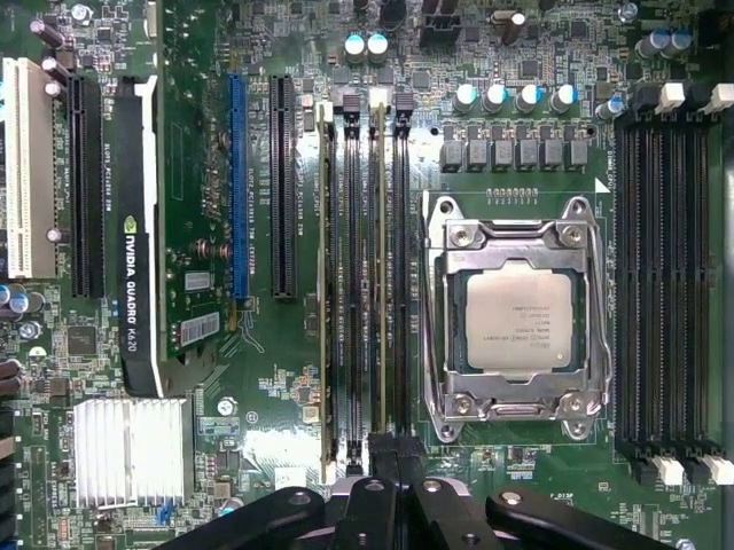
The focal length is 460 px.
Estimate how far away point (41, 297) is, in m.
0.189
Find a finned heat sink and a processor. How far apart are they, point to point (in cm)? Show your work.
Finned heat sink: pixel (130, 450), depth ≈ 18.1 cm
Processor: pixel (505, 321), depth ≈ 18.4 cm
Gap across the image ≈ 16.0 cm
Depth gap = 18.4 - 18.1 = 0.3 cm
Distance = sqrt(gap across the image^2 + depth gap^2) = sqrt(16.0^2 + 0.3^2) = 16.0 cm
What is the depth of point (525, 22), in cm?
18.9
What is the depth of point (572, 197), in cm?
19.0
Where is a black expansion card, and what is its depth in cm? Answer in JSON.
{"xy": [137, 229], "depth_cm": 12.1}
